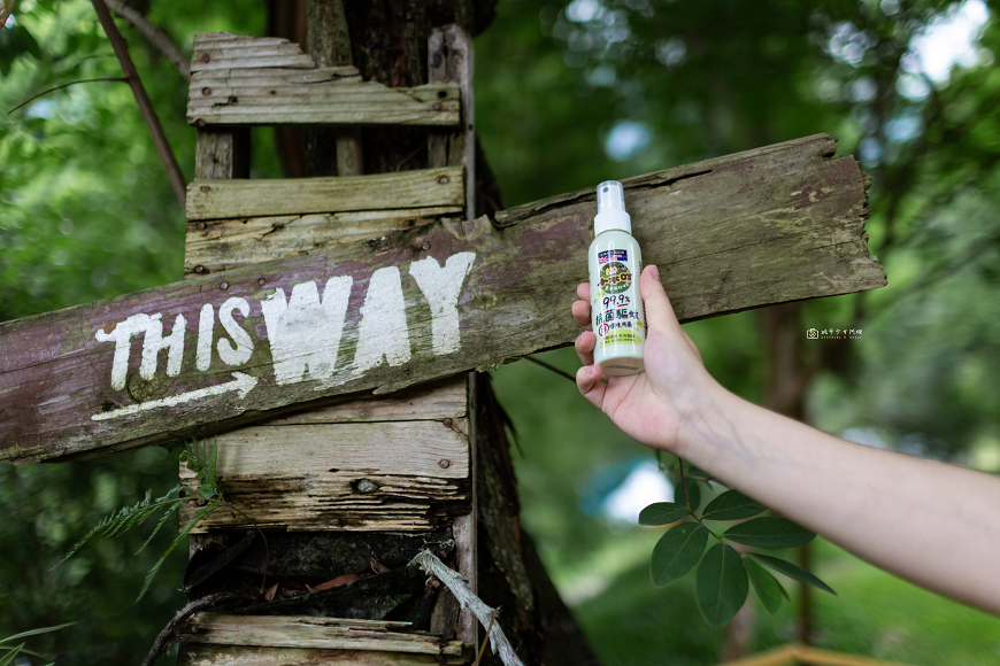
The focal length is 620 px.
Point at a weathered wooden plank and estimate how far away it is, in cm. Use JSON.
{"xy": [316, 634], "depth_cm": 55.5}
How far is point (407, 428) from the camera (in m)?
0.59
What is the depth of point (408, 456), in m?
0.58
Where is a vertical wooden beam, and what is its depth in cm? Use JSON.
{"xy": [460, 154], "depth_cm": 64.6}
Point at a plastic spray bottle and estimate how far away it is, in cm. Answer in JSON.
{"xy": [616, 286], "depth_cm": 49.4}
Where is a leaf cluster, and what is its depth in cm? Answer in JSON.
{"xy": [722, 558], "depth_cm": 51.8}
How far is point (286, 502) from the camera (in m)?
0.60
